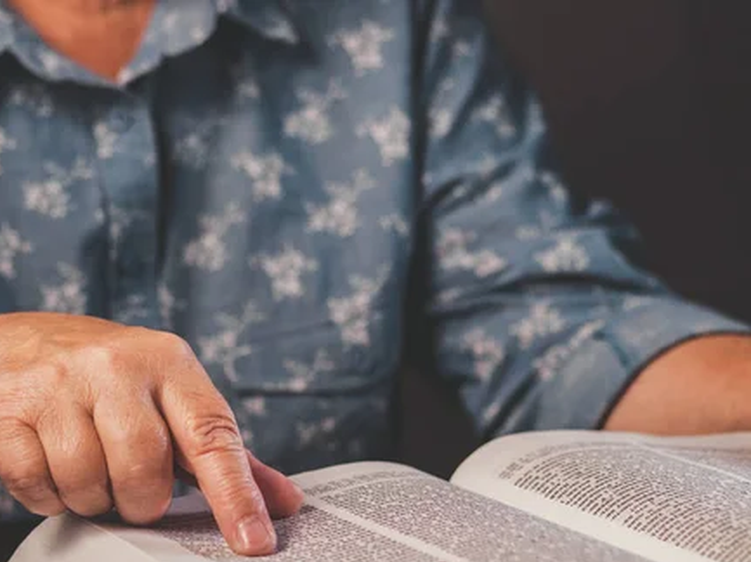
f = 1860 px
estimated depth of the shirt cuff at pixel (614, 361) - 99.7 cm
